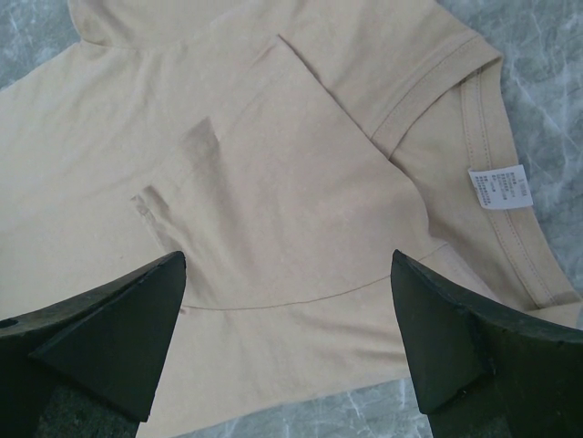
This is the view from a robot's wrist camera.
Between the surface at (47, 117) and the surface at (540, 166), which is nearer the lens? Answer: The surface at (540, 166)
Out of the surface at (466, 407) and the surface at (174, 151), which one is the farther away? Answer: The surface at (174, 151)
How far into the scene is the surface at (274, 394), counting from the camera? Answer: Roughly 28.7 cm
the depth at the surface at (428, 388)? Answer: Roughly 10.4 cm
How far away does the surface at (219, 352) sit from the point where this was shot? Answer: Roughly 29.4 cm
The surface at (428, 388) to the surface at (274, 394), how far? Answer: Roughly 21.3 cm
